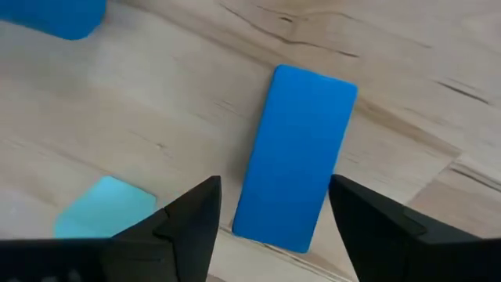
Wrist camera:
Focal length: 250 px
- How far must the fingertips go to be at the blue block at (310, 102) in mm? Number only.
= 40
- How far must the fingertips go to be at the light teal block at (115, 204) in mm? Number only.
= 79
